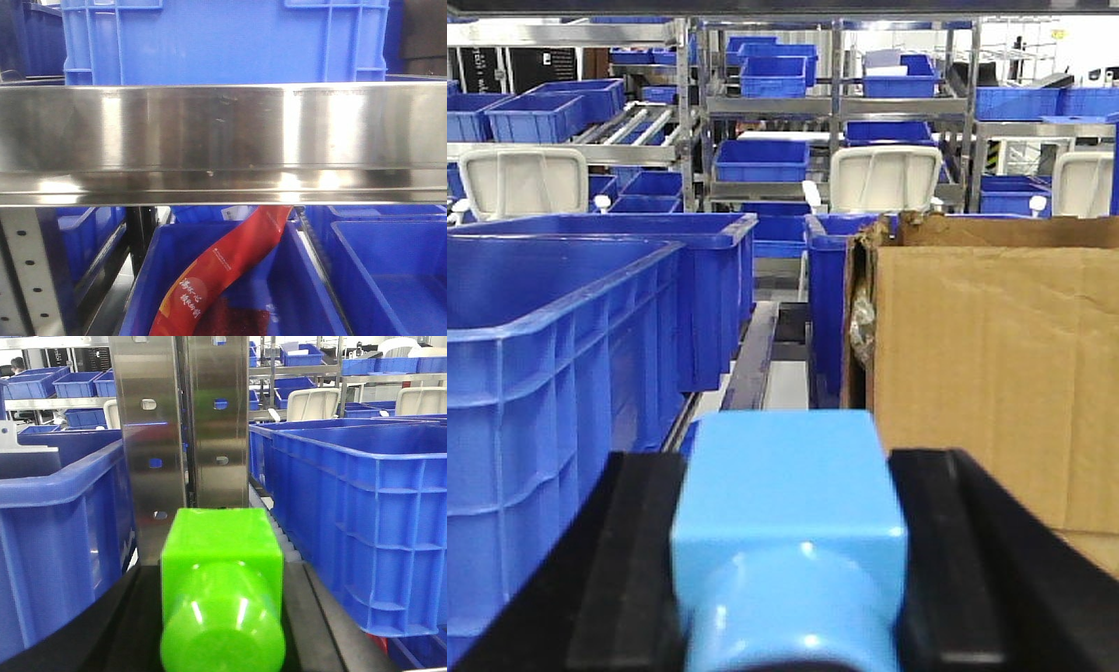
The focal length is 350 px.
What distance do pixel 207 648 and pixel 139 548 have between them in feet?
0.790

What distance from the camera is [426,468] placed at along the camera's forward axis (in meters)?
0.269

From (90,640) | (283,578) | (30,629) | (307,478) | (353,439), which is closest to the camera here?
(90,640)

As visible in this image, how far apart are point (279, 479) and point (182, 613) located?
1.670ft

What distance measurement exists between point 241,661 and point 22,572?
200 millimetres

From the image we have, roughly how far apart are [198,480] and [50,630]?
0.526 feet

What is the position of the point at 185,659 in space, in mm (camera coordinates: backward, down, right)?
(-75, 33, -8)

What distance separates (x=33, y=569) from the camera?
0.225 meters

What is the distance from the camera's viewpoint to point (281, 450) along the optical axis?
1.681 feet

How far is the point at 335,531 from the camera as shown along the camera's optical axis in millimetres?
351

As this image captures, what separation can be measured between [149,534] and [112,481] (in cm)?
5.5

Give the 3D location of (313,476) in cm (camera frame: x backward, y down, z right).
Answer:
(-38.3, -3.0, 9.9)

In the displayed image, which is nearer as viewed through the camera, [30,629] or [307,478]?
[30,629]

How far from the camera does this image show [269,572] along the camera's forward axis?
3.50 inches

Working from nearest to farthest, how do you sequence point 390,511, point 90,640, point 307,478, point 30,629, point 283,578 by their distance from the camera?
point 90,640 → point 283,578 → point 30,629 → point 390,511 → point 307,478

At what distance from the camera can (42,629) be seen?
0.240 m

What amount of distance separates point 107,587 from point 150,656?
0.258 m

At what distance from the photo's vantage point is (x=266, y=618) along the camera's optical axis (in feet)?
0.253

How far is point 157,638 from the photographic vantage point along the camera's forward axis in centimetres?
8.3

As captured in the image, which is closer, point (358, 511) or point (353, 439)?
point (358, 511)

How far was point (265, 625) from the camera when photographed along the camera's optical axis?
0.250 ft

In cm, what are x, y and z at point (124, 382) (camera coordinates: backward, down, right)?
(-25.6, -9.1, -7.4)
